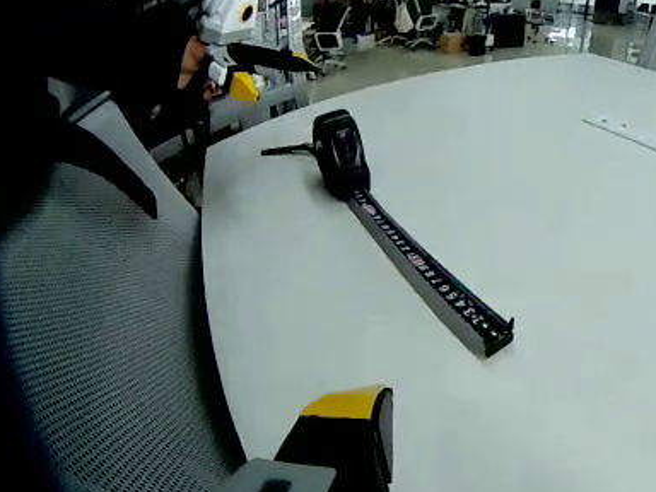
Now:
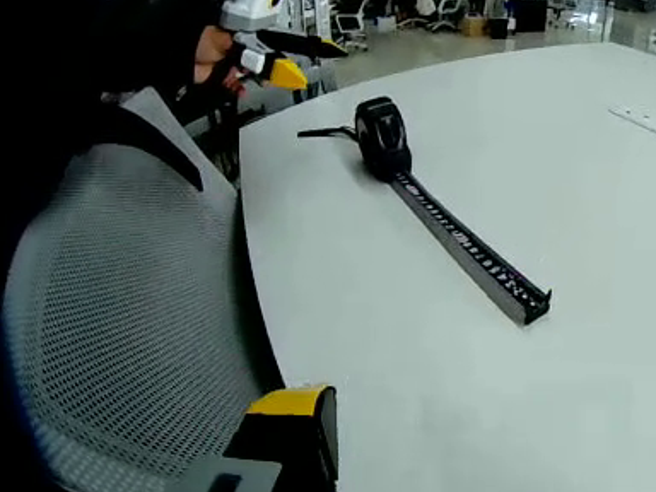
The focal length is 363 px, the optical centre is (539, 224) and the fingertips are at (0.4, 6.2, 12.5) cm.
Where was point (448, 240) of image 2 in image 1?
[403, 263]
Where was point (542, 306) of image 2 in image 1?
[504, 336]
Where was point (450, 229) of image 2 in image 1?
[405, 251]
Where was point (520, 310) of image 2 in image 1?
[480, 341]
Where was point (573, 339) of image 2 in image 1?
[536, 370]
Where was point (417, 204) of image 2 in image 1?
[373, 224]
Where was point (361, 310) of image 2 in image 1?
[311, 339]
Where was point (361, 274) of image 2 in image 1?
[313, 300]
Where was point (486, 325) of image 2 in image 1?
[444, 356]
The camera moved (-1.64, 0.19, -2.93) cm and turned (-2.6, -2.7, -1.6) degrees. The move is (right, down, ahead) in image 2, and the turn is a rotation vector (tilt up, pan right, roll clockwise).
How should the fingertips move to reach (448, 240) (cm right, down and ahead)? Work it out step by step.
In image 1: (403, 263)
Lens distortion: too large to triangulate
Depth by eye ≈ 31.5 cm
Right of the camera ≈ -8.1 cm
Down from the camera ≈ 1.4 cm
From the fingertips = (right, down, depth) - fingertips = (-8.1, 1.4, 31.5) - (0.4, 6.2, 12.5) = (-8.5, -4.8, 19.0) cm
Between the fingers? no
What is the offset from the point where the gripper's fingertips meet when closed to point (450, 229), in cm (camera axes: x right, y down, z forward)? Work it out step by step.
In image 1: (405, 251)
Lens distortion: too large to triangulate
Depth by eye ≈ 32.5 cm
Right of the camera ≈ -8.2 cm
Down from the camera ≈ 0.5 cm
From the fingertips = (right, down, depth) - fingertips = (-8.2, 0.5, 32.5) - (0.4, 6.2, 12.5) = (-8.6, -5.7, 20.0) cm
Between the fingers? no
